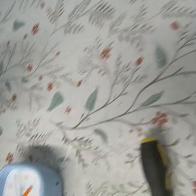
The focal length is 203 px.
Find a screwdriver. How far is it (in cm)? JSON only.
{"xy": [158, 186], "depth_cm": 19.7}
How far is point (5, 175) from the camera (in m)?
0.29
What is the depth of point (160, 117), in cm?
22.6
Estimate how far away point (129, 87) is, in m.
0.25
